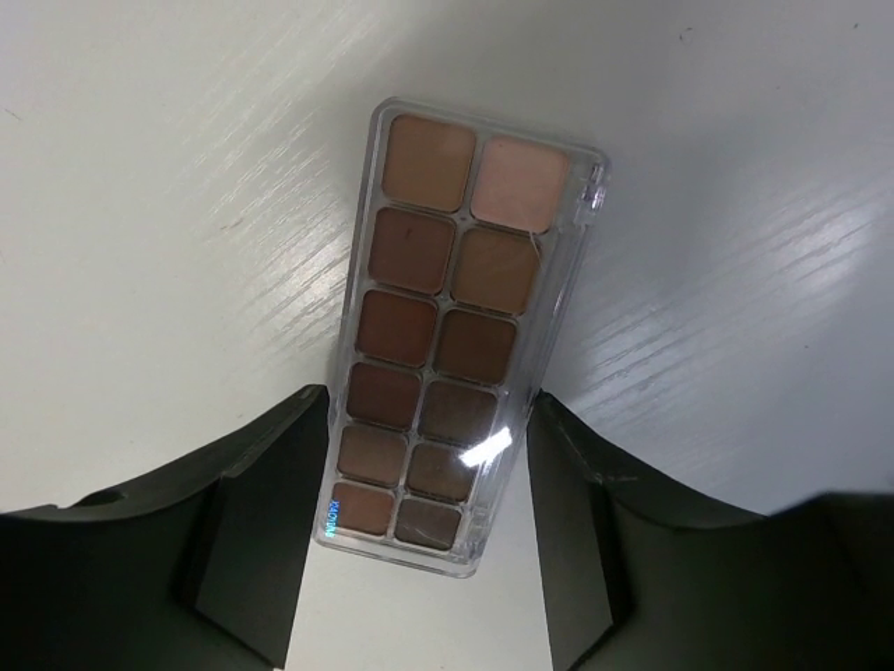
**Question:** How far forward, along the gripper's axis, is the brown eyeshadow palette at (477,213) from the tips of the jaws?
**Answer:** 2.0 cm

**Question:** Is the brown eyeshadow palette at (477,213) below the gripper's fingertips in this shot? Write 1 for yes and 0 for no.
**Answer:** 0

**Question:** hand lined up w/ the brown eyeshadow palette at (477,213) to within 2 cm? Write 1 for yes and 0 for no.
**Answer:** 0

